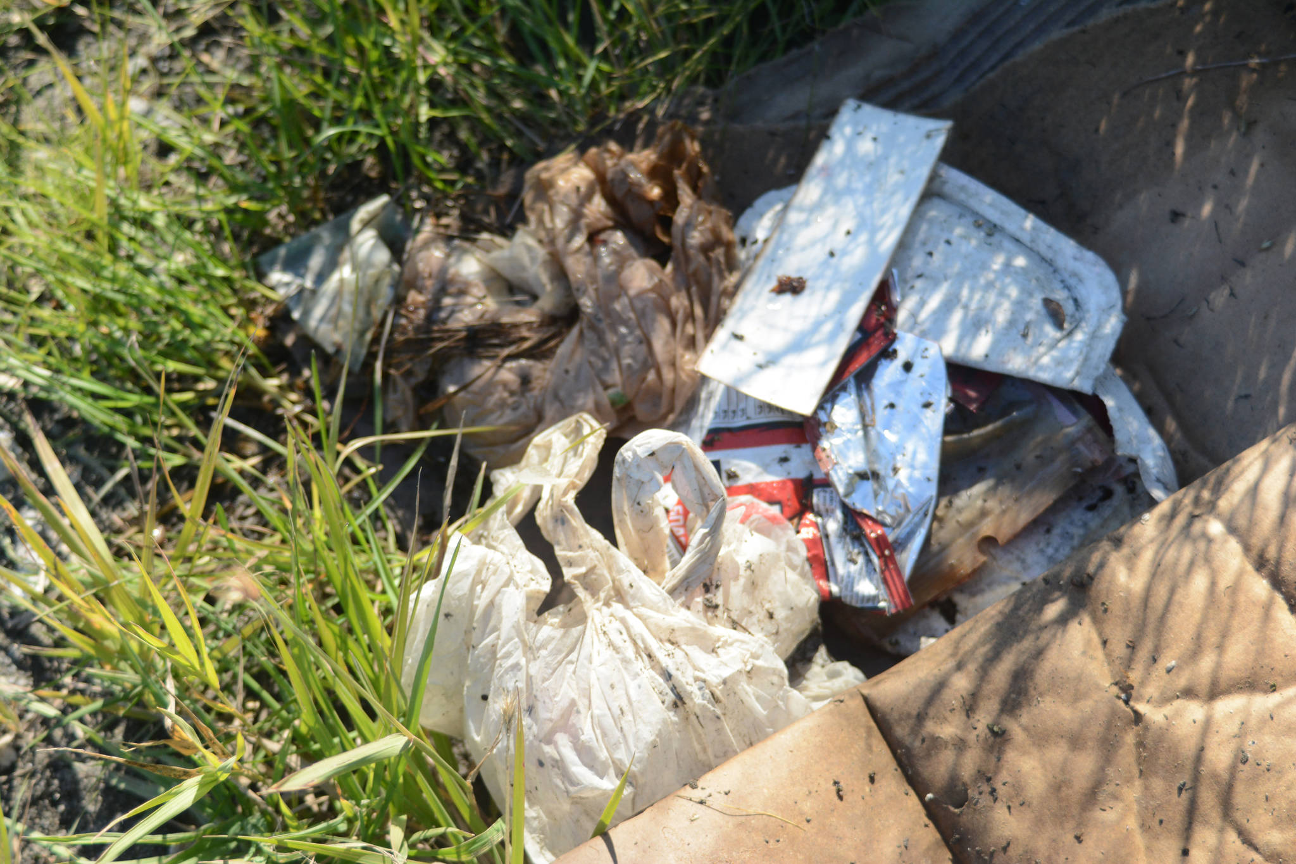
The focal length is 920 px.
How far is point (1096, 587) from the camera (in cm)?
47.0
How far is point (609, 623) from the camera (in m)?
0.52
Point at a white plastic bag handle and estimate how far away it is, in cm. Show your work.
Position in the image: (651, 516)
Endpoints: (651, 429), (685, 596)
Apparent size = √((685 - 651)² + (596 - 429)²) = 170 px
True size ≈ 9.9 cm
Distance from the camera = focal length · true size / apparent size = 920 · 9.9 / 170 = 53.6 cm
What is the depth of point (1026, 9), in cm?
67.9
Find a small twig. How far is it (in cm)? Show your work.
Position in the image: (740, 810)
Endpoints: (676, 795), (803, 828)
Apparent size = √((803 - 676)² + (828 - 795)²) = 131 px
True size ≈ 6.5 cm
Distance from the camera = focal length · true size / apparent size = 920 · 6.5 / 131 = 45.6 cm
